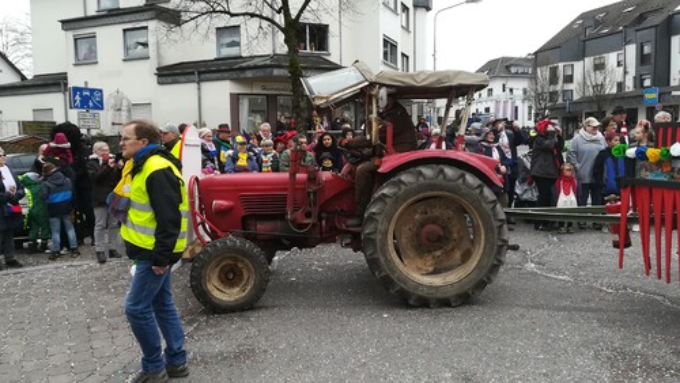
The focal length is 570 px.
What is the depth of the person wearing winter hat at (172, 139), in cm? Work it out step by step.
Edges: (170, 123), (175, 158)
Actual size ≈ 35.0 cm
Apparent size = sqrt((175 - 170)^2 + (158 - 123)^2) = 35 px
Depth = focal length * actual size / apparent size = 570 * 35.0 / 35 = 570.0 cm
